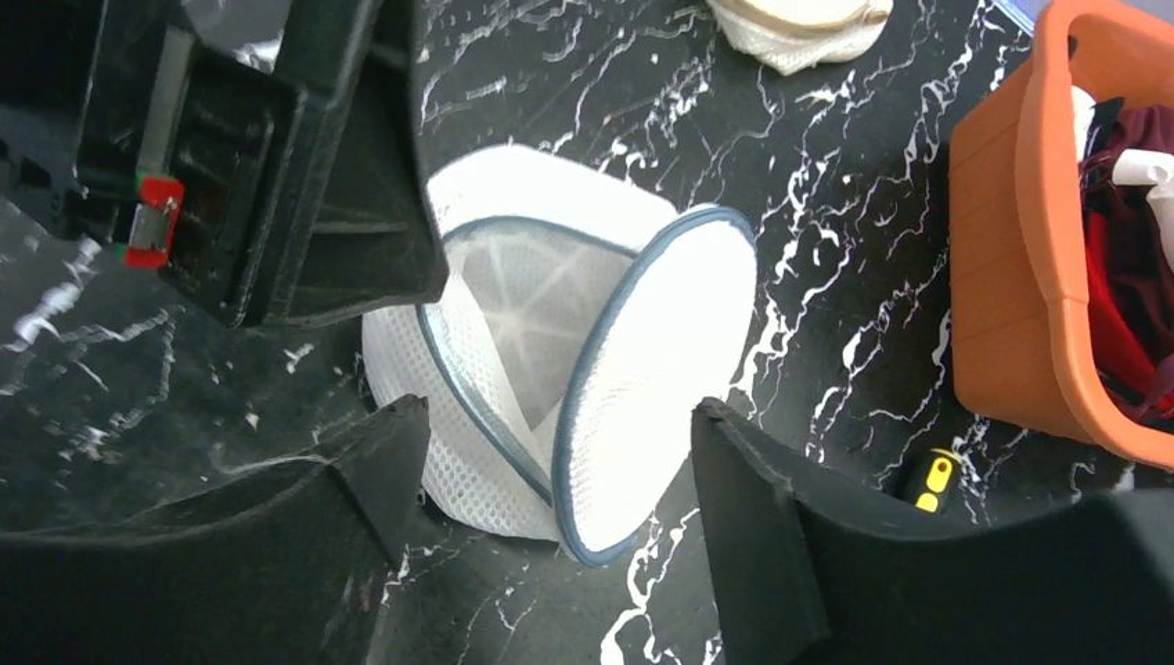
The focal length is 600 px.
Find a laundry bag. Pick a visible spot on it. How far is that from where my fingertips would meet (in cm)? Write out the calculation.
Where the fingertips would meet: pixel (556, 410), depth ≈ 14.9 cm
Laundry bag: pixel (605, 312), depth ≈ 20.2 cm
Forward = object depth - fingertip depth = 20.2 - 14.9 = 5.3 cm
Right of the fingertips ≈ 1.4 cm
Down from the fingertips ≈ -2.6 cm
Total distance = sqrt(forward^2 + right^2 + down^2) = sqrt(5.3^2 + 1.4^2 + (-2.6)^2) = 6.1 cm
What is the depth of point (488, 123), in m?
0.343
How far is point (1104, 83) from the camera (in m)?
0.394
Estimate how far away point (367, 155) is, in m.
0.143
